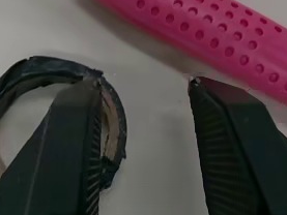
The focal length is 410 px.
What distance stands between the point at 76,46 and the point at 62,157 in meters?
0.067

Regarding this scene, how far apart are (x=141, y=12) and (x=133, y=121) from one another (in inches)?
1.29

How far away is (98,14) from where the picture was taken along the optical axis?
0.425 ft

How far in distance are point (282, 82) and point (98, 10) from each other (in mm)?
61

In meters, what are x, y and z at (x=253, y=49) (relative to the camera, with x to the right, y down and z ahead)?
(0.031, -0.017, 0.117)

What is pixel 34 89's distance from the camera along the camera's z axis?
119mm

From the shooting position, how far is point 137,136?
0.400 ft

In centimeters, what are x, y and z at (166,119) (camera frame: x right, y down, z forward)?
(0.6, 0.3, 12.4)

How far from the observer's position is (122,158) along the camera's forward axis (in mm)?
119

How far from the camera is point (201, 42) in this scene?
117 millimetres

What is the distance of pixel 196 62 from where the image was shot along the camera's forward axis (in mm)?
128

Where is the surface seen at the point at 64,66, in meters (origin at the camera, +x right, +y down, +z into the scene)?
(-0.023, -0.012, 0.115)

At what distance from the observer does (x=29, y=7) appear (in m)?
0.129

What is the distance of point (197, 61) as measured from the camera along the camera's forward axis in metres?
0.128

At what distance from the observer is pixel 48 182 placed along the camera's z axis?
6.4 centimetres

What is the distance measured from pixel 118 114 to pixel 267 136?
0.052 m
